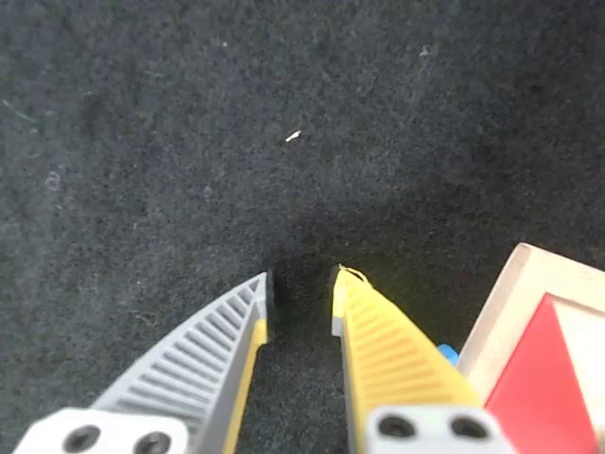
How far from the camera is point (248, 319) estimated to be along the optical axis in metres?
0.105

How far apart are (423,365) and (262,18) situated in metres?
0.091

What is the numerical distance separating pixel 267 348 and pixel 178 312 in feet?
0.095

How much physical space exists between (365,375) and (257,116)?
0.070 metres

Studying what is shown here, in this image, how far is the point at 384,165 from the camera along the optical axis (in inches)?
4.71

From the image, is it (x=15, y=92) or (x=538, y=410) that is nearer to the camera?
(x=15, y=92)

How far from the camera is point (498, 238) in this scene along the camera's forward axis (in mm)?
126

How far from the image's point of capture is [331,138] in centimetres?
11.7

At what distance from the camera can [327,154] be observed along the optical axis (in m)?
0.118

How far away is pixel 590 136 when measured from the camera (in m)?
0.120

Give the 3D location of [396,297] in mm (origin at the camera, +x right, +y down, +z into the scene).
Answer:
(31, 23, 129)

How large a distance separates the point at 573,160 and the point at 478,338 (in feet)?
0.190

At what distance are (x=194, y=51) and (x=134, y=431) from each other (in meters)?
0.088

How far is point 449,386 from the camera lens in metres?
0.084

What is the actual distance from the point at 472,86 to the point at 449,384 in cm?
7.7

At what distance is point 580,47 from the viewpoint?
0.375 ft

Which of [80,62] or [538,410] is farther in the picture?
[538,410]

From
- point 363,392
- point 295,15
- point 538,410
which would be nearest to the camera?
point 363,392

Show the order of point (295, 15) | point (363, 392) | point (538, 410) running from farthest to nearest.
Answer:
point (538, 410), point (295, 15), point (363, 392)

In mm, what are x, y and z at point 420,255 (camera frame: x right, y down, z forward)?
(37, 10, 126)

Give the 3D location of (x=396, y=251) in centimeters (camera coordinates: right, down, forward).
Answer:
(3.0, 0.9, 12.5)

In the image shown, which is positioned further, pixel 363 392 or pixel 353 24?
pixel 353 24

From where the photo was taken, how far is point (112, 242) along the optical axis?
0.121m
